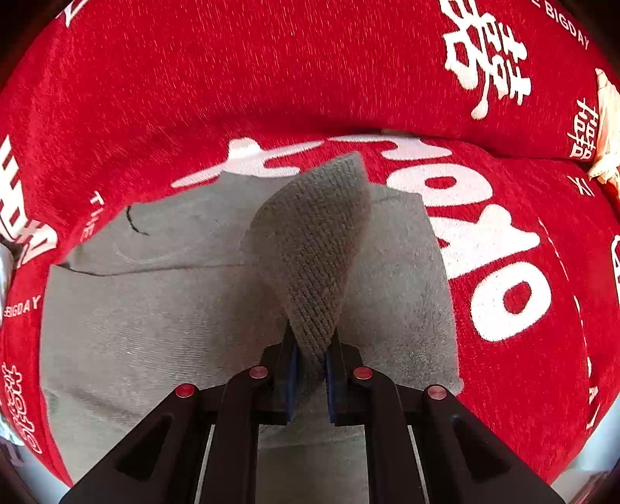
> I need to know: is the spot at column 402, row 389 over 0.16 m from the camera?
No
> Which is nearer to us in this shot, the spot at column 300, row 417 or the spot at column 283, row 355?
The spot at column 283, row 355
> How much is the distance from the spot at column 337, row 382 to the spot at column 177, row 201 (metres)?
Roughly 0.231 m
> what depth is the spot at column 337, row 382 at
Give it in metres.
Roughly 0.075 m
